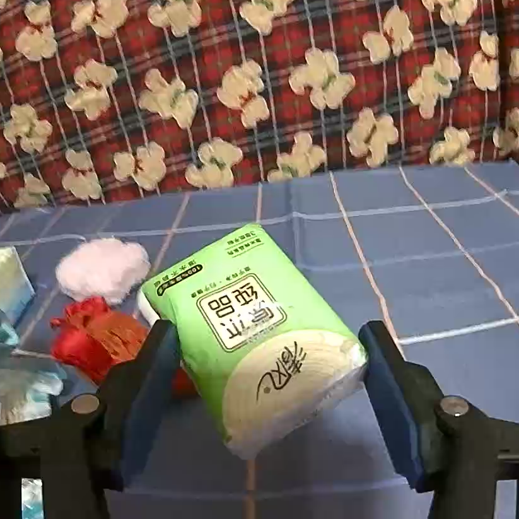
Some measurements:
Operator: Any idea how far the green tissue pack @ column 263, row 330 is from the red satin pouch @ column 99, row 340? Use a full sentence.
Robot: The 3D distance between the green tissue pack @ column 263, row 330 and the red satin pouch @ column 99, row 340 comes to 4.9 inches.
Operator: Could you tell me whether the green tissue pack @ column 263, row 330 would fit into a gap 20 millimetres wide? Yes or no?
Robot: No.
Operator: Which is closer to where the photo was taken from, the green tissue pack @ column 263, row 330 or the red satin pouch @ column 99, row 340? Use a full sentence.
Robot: Between the green tissue pack @ column 263, row 330 and the red satin pouch @ column 99, row 340, the one more in the foreground is the green tissue pack.
